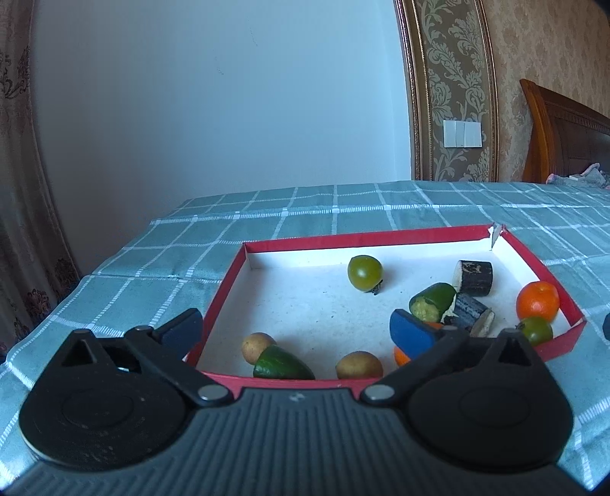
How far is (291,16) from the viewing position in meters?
0.64

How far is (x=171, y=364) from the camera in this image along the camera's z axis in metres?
0.07

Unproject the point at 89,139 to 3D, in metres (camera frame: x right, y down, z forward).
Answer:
(-0.669, -0.330, 0.694)

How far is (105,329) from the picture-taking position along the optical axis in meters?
0.25

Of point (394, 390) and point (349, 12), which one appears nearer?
point (394, 390)

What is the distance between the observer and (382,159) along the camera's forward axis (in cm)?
84.7

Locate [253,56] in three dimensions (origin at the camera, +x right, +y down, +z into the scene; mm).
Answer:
(-126, -535, 689)

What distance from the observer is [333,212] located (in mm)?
486

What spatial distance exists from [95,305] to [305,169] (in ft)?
2.25

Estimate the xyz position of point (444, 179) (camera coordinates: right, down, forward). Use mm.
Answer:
(488, -205, 834)

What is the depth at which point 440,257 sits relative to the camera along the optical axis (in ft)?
0.99

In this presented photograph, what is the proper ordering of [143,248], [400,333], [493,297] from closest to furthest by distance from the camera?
1. [400,333]
2. [493,297]
3. [143,248]

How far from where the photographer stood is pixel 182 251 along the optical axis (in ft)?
1.33

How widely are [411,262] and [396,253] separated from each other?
0.065ft

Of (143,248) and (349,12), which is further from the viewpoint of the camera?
(349,12)

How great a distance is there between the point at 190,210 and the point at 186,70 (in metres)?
0.45

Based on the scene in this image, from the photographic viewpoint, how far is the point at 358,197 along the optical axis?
0.55 m

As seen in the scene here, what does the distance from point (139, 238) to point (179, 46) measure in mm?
594

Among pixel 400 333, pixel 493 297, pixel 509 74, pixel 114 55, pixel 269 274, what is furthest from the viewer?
pixel 509 74

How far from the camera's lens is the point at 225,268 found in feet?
1.14

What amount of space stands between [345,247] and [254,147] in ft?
1.92

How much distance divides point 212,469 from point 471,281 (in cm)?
25.5

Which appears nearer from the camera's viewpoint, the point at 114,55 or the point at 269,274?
the point at 269,274
